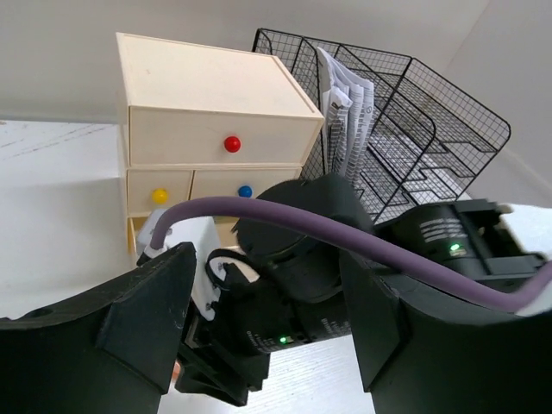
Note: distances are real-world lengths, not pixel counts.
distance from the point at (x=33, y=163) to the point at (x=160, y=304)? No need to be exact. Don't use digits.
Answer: Fifty-seven centimetres
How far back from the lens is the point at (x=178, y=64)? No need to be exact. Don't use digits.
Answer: Forty-one centimetres
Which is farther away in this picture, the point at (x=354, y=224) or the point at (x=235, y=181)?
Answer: The point at (x=235, y=181)
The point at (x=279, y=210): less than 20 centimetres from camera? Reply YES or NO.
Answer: YES
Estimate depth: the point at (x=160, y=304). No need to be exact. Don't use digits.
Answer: Eleven centimetres
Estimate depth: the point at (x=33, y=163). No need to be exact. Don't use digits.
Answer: Fifty-four centimetres
